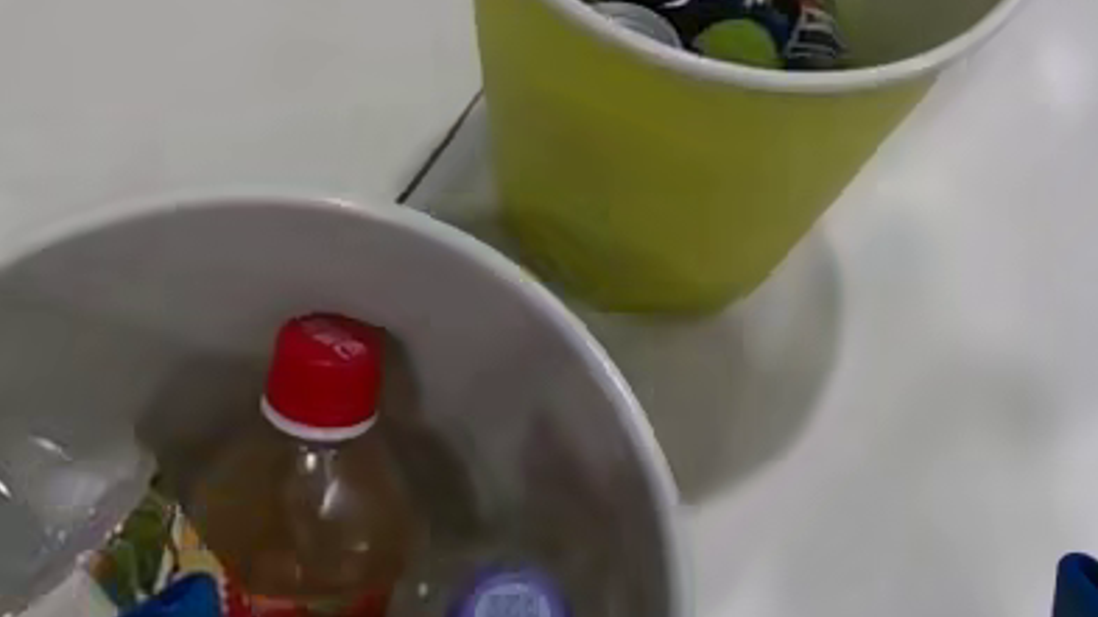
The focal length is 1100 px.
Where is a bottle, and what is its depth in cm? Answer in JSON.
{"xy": [317, 515], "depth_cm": 31.1}
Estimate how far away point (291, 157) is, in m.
0.536
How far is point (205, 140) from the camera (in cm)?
53.1
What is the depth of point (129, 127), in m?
0.527
